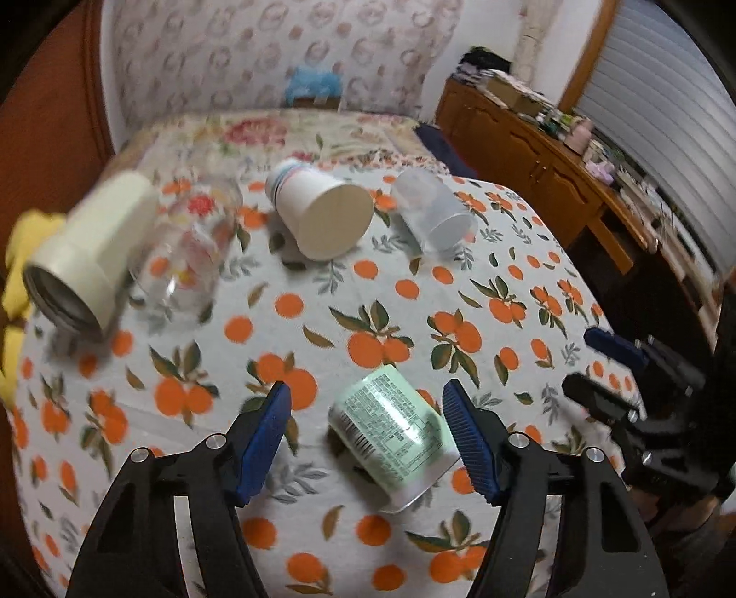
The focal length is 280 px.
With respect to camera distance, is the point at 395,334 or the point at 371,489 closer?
the point at 371,489

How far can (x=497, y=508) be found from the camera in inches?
5.85

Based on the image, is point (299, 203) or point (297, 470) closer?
point (297, 470)

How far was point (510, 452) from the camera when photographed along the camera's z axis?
0.068 metres

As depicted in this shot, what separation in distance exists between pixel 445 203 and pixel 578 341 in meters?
0.212

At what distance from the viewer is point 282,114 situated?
1016 mm

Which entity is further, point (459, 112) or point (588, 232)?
point (459, 112)

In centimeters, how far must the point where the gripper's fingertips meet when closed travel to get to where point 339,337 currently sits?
7.3

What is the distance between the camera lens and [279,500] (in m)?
0.132

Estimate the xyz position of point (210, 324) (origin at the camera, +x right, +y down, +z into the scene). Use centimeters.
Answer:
(-11.4, 0.8, 18.2)

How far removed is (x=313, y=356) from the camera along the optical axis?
0.187 metres

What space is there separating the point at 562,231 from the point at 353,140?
104.0cm

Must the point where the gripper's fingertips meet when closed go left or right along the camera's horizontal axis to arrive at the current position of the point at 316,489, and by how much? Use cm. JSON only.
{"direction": "left", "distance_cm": 3.0}

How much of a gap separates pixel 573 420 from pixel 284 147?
1050 mm

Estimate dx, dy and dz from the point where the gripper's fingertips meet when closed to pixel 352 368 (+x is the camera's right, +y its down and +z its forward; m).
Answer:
(-0.010, 0.002, 0.057)

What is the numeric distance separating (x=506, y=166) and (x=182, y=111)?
2.150m

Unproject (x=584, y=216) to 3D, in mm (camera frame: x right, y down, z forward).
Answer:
(992, -440, 957)

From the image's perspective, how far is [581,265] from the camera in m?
1.073

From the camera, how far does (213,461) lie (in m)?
0.064

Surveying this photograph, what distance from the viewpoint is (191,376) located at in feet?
0.521

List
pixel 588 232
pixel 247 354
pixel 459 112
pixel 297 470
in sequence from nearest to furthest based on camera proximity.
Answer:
pixel 297 470 < pixel 247 354 < pixel 588 232 < pixel 459 112

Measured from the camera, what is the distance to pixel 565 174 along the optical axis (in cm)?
99.9

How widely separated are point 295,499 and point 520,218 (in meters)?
0.425

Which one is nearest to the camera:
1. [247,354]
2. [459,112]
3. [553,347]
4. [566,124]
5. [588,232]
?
[247,354]

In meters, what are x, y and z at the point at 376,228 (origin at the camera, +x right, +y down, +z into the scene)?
(0.008, -0.083, 0.269)

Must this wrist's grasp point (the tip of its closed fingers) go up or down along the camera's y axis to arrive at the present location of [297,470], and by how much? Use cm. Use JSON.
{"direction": "down", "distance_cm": 5.8}

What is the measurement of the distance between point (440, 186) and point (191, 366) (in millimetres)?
254
